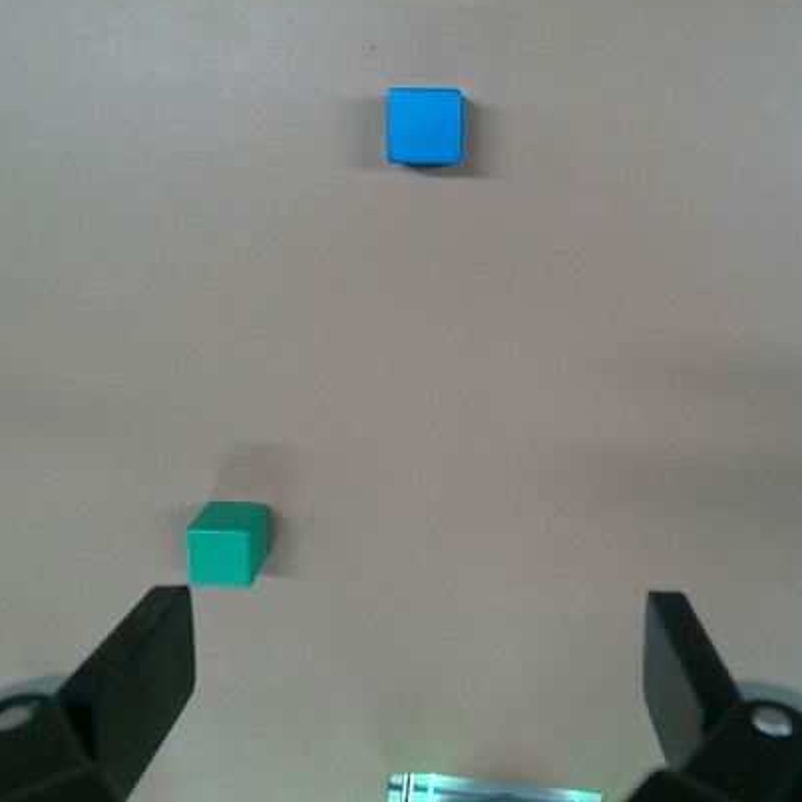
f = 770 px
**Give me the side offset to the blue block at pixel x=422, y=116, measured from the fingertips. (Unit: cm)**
2.3cm left

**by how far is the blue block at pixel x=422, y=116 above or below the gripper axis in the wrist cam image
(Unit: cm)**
16.1cm up

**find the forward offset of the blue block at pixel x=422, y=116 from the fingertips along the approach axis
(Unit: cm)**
~37.5cm

